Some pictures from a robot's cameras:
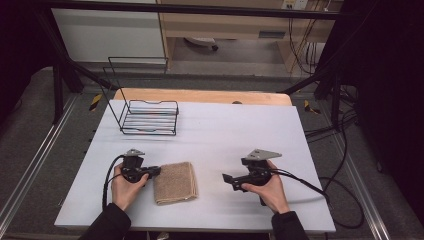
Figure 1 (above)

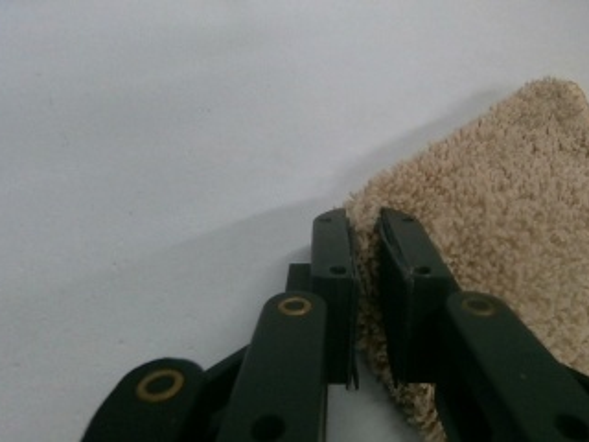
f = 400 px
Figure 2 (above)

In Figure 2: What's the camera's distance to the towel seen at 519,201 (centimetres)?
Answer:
11.8 centimetres
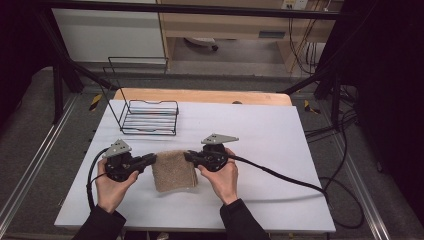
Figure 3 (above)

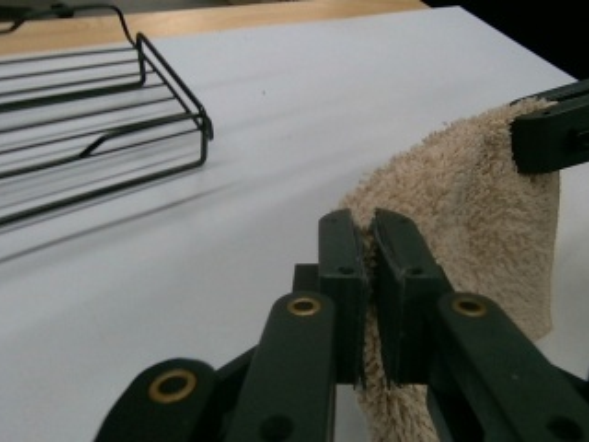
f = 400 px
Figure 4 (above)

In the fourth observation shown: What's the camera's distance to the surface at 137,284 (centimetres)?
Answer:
22.0 centimetres
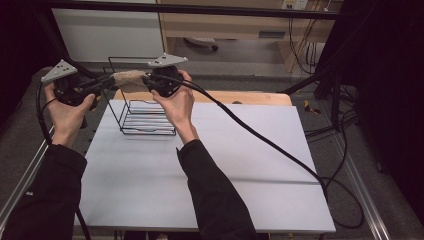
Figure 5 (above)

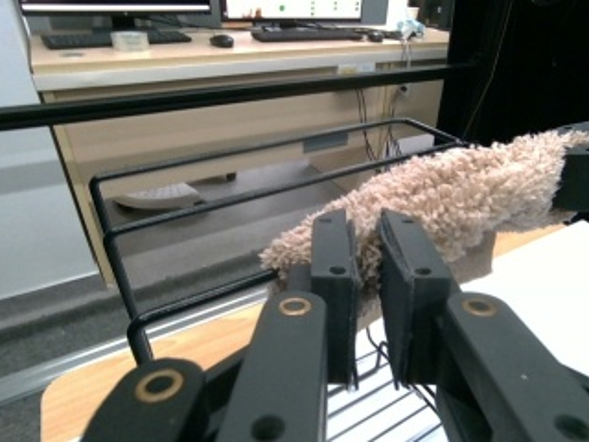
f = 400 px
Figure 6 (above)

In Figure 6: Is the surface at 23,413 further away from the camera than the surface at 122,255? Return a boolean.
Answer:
false
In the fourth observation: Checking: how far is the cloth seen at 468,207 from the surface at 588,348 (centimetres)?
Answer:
17.3 centimetres
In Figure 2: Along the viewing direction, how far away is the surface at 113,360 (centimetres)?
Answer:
9.2 centimetres
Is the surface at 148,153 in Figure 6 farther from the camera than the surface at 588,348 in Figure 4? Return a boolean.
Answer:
true
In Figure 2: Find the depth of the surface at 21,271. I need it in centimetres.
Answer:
9.5 centimetres
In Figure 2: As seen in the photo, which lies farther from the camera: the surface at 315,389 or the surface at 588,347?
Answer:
the surface at 588,347
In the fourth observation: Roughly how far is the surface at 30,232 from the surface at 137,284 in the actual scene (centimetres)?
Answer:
6.9 centimetres
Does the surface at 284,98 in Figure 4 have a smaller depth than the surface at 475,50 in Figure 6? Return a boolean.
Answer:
true
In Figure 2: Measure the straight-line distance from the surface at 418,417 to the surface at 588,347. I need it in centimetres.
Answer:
5.2 centimetres
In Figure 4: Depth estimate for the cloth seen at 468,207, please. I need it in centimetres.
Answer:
13.6 centimetres
